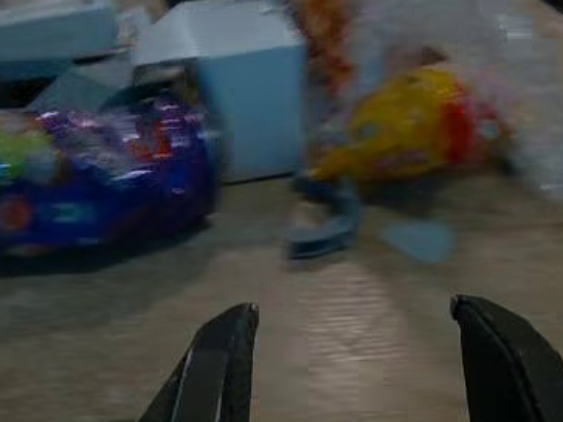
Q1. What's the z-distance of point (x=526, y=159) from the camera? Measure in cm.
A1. 28.2 centimetres.

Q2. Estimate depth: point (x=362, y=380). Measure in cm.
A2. 19.7 centimetres.

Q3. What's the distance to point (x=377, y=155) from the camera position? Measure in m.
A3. 0.279 metres.

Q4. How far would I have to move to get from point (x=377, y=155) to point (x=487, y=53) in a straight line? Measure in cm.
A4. 7.7 centimetres.

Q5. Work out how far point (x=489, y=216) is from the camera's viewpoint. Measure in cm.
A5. 27.6 centimetres.

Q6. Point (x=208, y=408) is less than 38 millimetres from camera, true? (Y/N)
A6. N.

